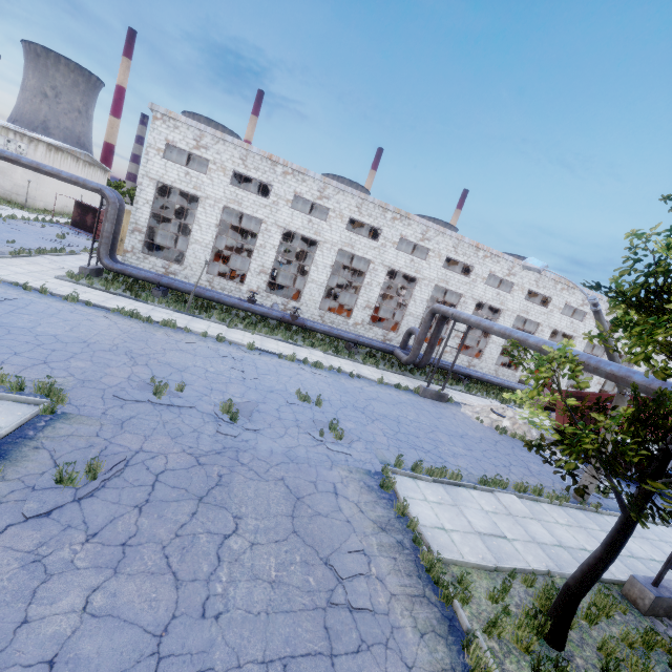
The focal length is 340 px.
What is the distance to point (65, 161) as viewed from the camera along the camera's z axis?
42719 millimetres

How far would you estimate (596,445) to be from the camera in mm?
5801

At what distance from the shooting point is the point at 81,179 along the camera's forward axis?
1858 cm

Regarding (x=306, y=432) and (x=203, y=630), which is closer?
(x=203, y=630)

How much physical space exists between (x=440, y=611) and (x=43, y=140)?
54212 mm

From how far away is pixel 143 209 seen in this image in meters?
23.3

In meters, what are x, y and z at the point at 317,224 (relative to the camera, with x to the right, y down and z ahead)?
(-1.41, -8.60, 25.83)

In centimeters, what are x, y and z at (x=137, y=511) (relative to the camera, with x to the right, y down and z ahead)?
(-359, 317, 606)

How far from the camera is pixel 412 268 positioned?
1110 inches

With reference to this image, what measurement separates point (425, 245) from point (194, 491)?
25756 millimetres

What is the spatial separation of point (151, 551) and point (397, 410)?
477 inches

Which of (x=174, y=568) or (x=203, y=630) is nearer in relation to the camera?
(x=203, y=630)

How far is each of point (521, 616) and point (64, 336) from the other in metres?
15.1

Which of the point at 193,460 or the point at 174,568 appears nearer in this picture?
the point at 174,568

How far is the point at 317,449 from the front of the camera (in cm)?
1016

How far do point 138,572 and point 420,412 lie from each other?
45.5 ft

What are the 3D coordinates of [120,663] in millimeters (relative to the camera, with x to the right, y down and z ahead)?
(-2586, 3920, 4027)

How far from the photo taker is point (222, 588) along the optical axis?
17.3 feet

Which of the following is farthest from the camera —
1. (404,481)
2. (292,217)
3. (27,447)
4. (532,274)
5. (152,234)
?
(532,274)

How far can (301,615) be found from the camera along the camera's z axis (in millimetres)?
5285

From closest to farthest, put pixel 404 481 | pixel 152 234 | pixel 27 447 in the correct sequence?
pixel 27 447
pixel 404 481
pixel 152 234

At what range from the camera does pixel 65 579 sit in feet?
15.3

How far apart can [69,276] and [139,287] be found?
356 cm
